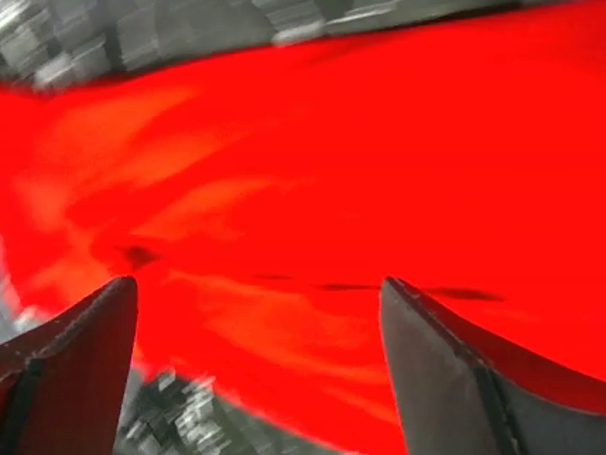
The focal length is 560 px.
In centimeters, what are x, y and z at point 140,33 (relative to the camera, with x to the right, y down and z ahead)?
(-8.4, -10.1, 27.9)

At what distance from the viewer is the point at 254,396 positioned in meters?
0.375

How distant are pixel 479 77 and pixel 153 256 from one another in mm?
238

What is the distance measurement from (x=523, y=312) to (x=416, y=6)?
0.416 feet

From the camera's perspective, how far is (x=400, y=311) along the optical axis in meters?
0.130

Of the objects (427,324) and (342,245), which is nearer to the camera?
(427,324)

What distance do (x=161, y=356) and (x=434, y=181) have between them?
0.287m

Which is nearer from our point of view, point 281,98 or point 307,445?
point 281,98

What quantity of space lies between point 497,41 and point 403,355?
0.369 ft

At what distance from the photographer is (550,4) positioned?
0.174 meters

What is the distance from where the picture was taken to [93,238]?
381 mm

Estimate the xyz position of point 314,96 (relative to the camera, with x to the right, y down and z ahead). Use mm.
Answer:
(4, -54, 230)

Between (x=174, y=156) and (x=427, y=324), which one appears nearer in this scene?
(x=427, y=324)

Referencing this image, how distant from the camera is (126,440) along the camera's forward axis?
595 mm

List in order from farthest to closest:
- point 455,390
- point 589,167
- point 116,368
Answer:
point 589,167
point 116,368
point 455,390

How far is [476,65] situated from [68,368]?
15.9 centimetres

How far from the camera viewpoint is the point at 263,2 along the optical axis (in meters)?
0.230

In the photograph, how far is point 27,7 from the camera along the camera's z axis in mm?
322

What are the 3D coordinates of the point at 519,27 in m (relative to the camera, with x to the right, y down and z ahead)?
(0.068, -0.063, 0.178)

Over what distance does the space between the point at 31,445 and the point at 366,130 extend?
0.572 feet

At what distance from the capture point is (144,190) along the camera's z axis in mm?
327

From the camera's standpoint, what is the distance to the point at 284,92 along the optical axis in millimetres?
238

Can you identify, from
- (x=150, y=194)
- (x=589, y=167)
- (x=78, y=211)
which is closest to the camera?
(x=589, y=167)
